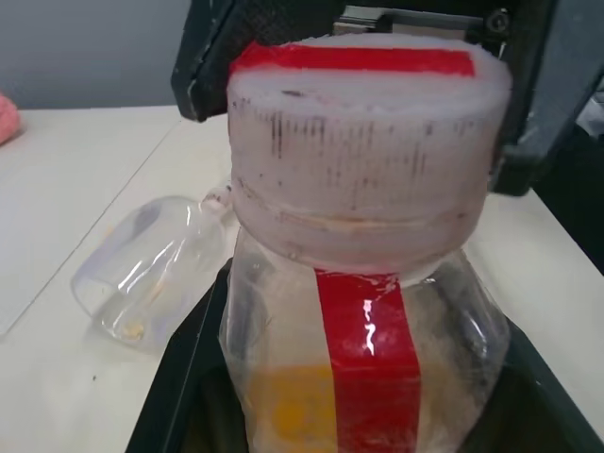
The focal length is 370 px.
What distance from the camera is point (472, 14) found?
0.283 ft

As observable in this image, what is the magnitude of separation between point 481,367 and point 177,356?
1.98 inches

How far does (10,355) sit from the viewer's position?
22.8 centimetres

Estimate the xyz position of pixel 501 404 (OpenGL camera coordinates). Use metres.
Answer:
(0.033, -0.029, -0.061)

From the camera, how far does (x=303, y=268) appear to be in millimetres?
61

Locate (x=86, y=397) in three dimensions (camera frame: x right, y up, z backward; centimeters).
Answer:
(-12.0, -9.3, -20.3)

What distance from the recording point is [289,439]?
0.061 m

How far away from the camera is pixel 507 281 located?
25.4 cm

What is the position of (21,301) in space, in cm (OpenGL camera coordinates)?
(-20.4, -5.2, -26.4)

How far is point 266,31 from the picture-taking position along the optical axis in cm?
6.5

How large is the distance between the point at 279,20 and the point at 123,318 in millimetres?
206

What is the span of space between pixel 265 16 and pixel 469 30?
0.053m

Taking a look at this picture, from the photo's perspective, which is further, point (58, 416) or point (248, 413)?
point (58, 416)

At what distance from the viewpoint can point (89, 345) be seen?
230mm

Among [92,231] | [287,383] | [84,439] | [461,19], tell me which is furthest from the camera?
[92,231]

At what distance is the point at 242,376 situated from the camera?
0.060 m

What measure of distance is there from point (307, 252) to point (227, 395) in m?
0.028

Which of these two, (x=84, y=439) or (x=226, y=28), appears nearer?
(x=226, y=28)

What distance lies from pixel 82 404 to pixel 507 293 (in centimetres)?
26.7

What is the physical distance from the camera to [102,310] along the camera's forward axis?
0.215m

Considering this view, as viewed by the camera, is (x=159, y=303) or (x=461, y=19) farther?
(x=159, y=303)

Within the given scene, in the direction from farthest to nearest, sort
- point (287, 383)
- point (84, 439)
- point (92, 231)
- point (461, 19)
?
point (92, 231) > point (84, 439) > point (461, 19) > point (287, 383)
